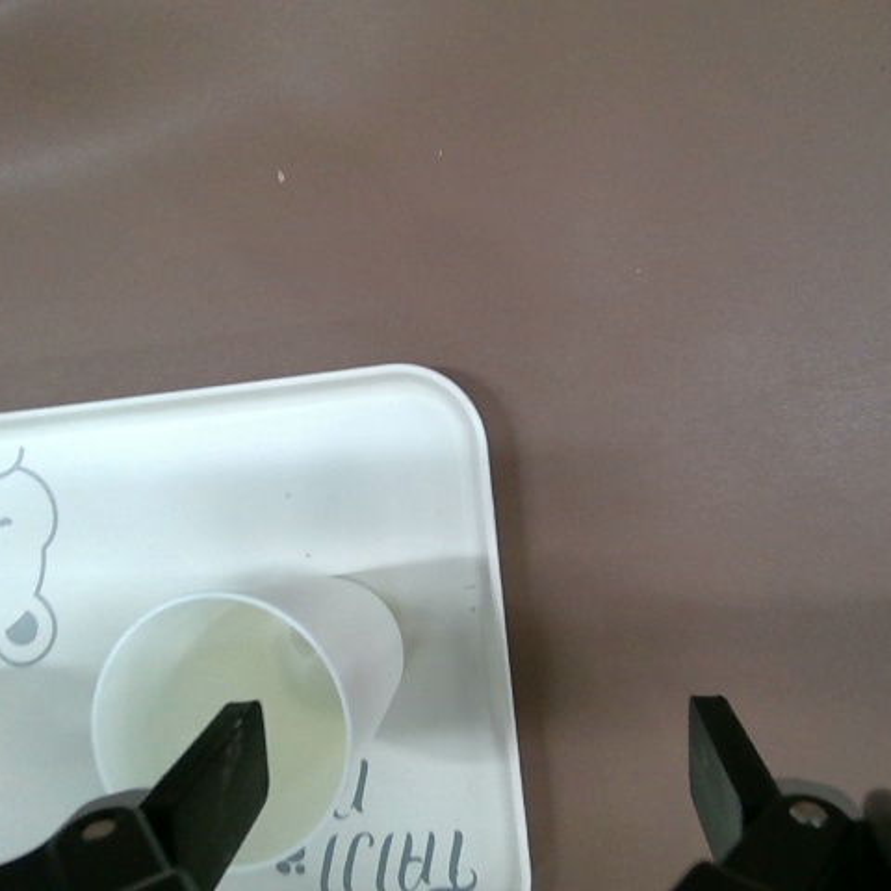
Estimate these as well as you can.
Prompt: Depth to the cup at (301, 710), please.
Response: That's 27.8 cm.

Prompt: I'm the arm. In my wrist camera, how far is the cup at (301, 710) above or below where I'm pointing?
Response: Should be 5.5 cm down.

Prompt: The gripper needs to line up with the cup at (301, 710); what side-to-side move does that take?
Response: About 7.5 cm left.

